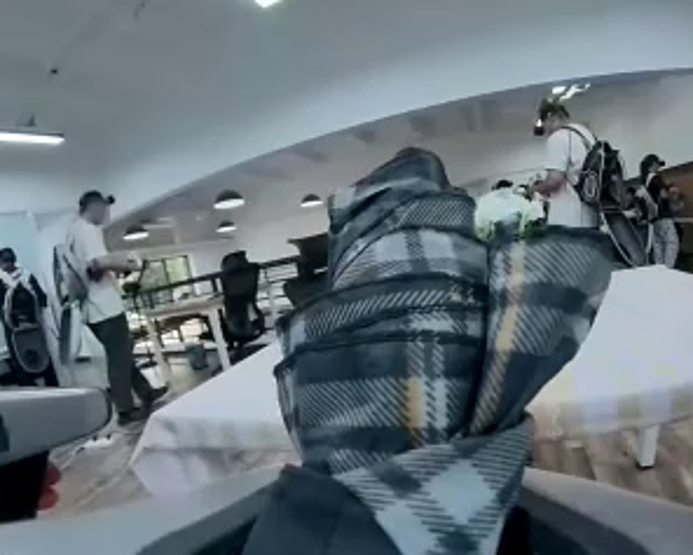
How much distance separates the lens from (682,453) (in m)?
1.086

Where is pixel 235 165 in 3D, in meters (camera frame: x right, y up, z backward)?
(-1.247, 1.241, -3.818)

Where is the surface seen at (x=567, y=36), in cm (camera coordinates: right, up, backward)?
(185.2, 212.0, -236.8)

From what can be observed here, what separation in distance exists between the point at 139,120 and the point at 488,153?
16.566 ft

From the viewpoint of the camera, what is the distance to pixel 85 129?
170.17 inches

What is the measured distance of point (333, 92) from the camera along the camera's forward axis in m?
3.280

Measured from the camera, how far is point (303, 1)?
3.087 meters

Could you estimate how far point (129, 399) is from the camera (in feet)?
10.364

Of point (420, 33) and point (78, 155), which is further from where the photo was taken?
point (78, 155)

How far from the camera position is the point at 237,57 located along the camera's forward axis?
3.519 metres

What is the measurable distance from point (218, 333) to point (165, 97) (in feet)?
10.002

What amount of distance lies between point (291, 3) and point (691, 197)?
4858 mm

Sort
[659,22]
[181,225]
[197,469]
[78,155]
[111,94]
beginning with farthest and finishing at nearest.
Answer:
[181,225]
[78,155]
[111,94]
[659,22]
[197,469]

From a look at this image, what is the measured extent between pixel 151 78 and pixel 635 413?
5126mm

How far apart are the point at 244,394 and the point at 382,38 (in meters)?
3.470

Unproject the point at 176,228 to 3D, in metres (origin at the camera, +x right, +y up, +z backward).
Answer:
(-2.854, 0.821, -5.733)

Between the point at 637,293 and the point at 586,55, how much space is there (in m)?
2.858

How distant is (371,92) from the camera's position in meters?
3.148

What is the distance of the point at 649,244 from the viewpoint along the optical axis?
3186mm

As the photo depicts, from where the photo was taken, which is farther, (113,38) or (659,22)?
(113,38)

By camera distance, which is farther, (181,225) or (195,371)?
(181,225)

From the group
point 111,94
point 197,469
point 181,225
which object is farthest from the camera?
point 181,225

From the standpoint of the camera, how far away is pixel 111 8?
2.476 meters
